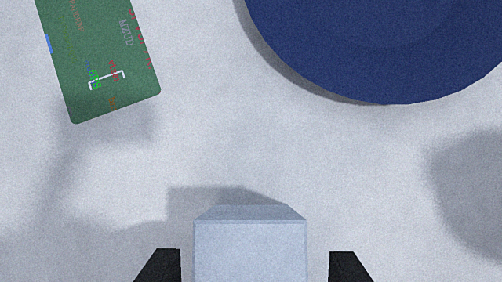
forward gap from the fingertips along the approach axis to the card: 64 millimetres
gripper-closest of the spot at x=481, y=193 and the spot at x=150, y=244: The spot at x=150, y=244
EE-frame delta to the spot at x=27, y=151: 129 millimetres left, 39 millimetres up and 48 millimetres forward
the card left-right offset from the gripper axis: 92 millimetres left
